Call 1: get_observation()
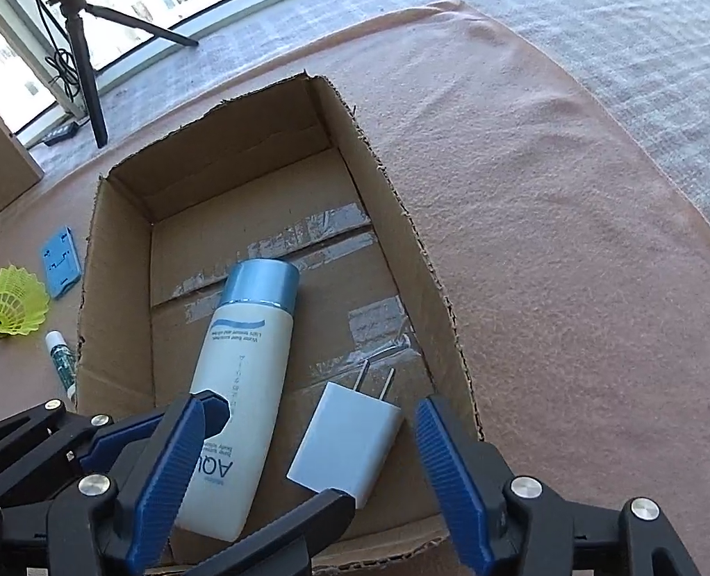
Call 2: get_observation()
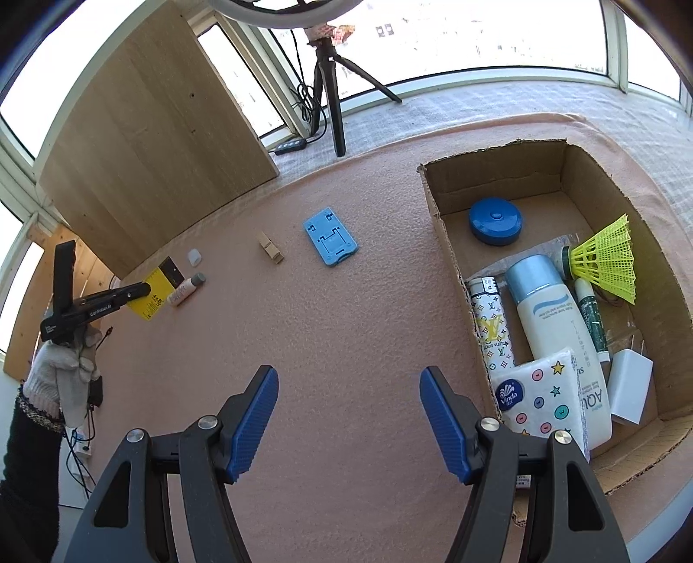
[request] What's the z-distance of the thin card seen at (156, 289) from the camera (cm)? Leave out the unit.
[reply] 31.1
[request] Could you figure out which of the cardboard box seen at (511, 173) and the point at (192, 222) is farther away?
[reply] point at (192, 222)
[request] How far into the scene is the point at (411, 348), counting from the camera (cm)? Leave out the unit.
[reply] 19.7
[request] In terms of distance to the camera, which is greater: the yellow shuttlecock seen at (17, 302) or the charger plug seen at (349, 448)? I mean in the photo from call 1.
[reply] yellow shuttlecock
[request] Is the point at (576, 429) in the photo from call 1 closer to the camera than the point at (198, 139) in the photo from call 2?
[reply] yes
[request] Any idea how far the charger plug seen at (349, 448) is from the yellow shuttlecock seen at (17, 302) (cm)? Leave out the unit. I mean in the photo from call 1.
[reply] 30.5
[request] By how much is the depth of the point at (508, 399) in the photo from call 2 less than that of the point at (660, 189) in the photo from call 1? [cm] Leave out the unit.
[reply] 9.6
